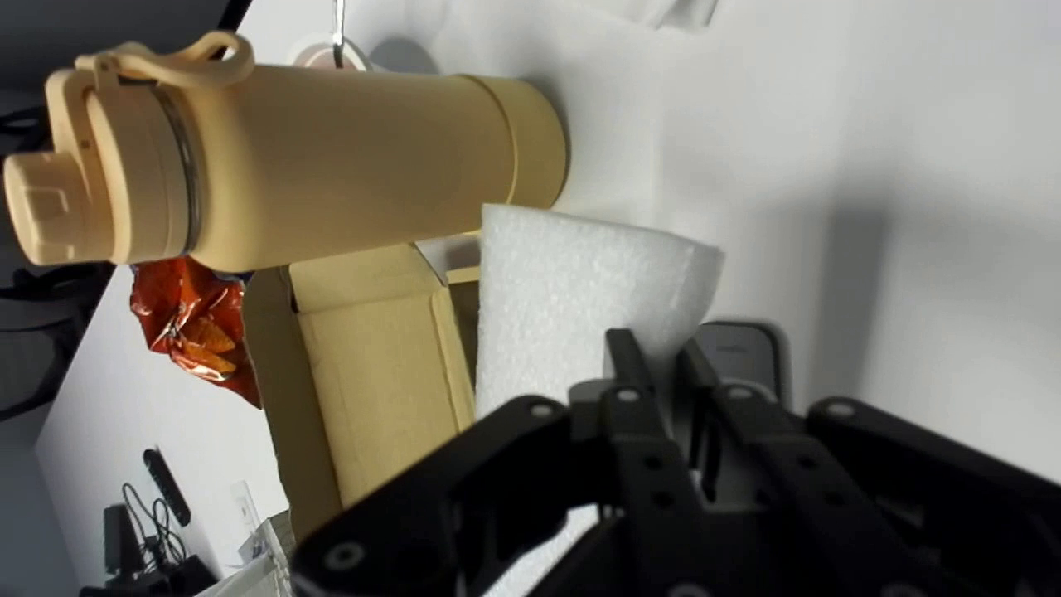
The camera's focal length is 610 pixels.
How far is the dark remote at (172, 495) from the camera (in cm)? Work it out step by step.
Actual size ≈ 17.1 cm
Endpoints: (148, 449), (187, 524)
Apparent size = √((187 - 148)² + (524 - 449)²) = 85 px
Depth = focal length · actual size / apparent size = 610 · 17.1 / 85 = 122.7 cm
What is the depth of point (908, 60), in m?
0.248
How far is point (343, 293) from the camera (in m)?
0.430
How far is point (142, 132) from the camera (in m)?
0.216
